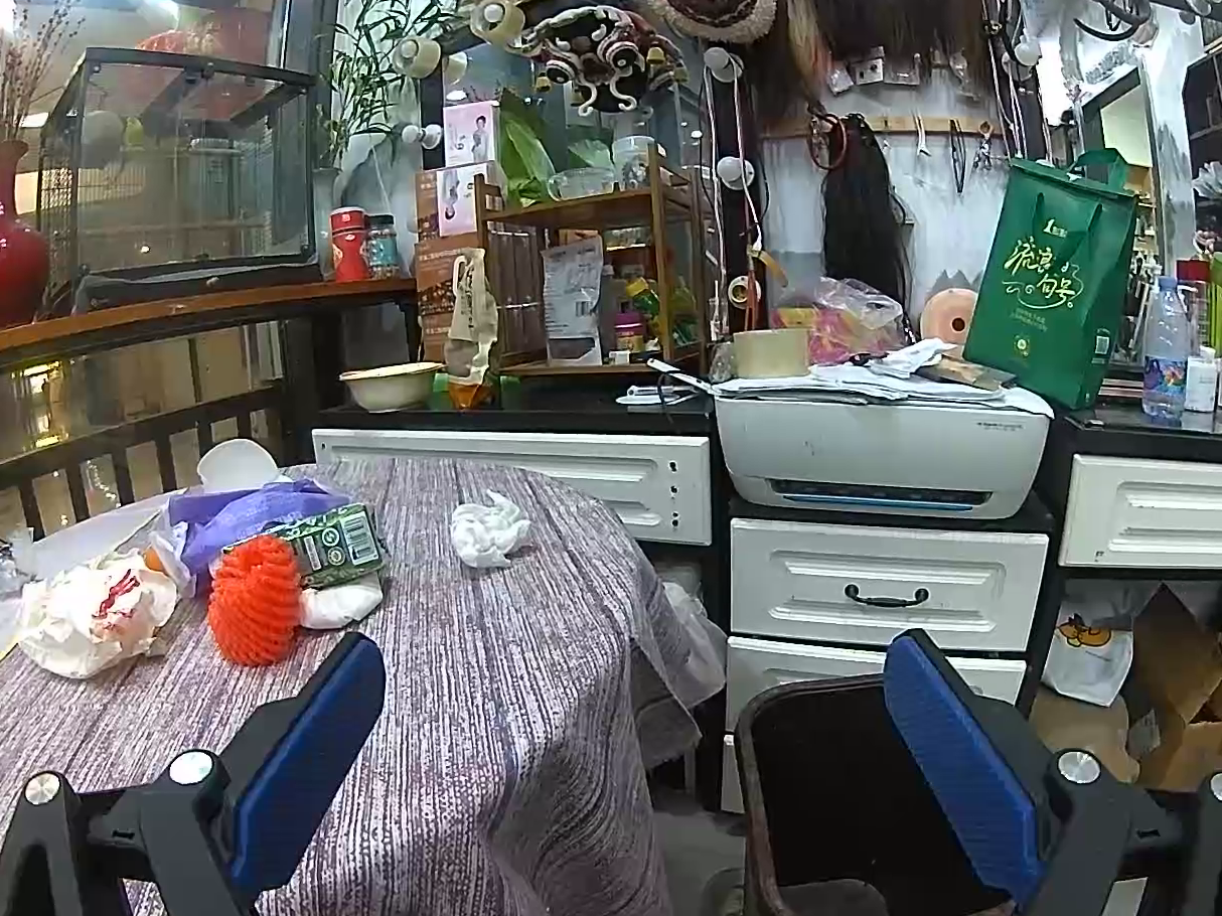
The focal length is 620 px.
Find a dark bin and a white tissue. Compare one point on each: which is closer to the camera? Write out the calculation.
Dark bin: pixel (861, 879), depth ≈ 58.7 cm
White tissue: pixel (485, 533), depth ≈ 44.9 cm
Depths: 44.9 < 58.7
Closer to the camera: white tissue
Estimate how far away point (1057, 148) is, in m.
0.782
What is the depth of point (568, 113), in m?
1.099
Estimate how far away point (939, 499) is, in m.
0.693
